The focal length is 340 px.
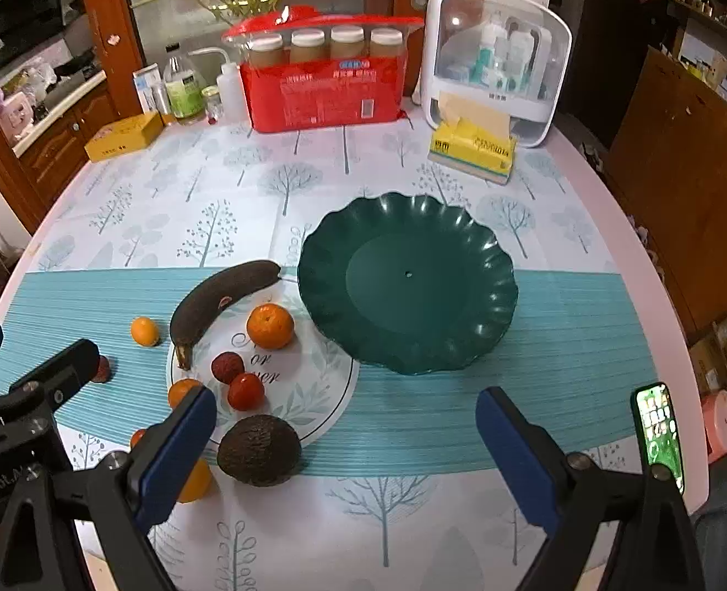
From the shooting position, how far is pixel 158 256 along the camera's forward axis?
39.5 cm

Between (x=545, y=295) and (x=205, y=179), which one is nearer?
(x=545, y=295)

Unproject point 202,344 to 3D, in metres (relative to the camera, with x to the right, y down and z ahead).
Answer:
(-0.171, 0.053, 0.327)

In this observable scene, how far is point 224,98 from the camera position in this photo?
0.566m

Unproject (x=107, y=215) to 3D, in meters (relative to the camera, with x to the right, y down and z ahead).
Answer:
(-0.438, -0.138, 0.445)

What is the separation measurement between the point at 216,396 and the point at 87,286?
0.281 m

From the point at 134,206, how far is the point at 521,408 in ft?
2.041

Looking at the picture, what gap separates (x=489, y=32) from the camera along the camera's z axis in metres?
0.459

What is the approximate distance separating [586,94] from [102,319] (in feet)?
11.683

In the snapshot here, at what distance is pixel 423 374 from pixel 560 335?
18.7cm

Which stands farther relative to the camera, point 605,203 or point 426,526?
point 605,203

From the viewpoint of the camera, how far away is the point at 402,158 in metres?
0.521

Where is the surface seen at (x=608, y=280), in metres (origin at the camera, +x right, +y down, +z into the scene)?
(0.357, -0.021, 0.393)

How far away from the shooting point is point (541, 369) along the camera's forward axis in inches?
12.65

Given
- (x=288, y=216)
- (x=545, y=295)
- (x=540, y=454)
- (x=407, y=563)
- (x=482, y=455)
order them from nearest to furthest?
1. (x=540, y=454)
2. (x=407, y=563)
3. (x=482, y=455)
4. (x=545, y=295)
5. (x=288, y=216)

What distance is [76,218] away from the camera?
0.445 metres

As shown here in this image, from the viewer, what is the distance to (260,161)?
0.513 m

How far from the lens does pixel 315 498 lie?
250mm

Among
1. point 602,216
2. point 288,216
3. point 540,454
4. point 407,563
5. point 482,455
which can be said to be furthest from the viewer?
point 602,216

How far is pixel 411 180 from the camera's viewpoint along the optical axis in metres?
0.486

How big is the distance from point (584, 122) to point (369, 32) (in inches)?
119.58

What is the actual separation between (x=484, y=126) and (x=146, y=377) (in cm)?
59.0

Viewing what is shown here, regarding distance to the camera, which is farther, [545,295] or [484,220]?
[484,220]
